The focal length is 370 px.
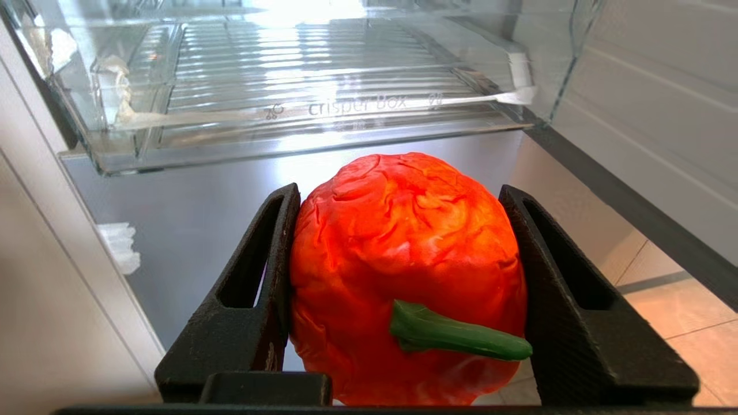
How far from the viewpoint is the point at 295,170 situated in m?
0.493

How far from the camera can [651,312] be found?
3.932 ft

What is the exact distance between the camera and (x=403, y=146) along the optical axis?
516mm

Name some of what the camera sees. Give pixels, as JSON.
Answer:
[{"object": "green stem", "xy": [455, 338]}]

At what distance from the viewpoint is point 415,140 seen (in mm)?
526

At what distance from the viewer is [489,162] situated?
22.21 inches
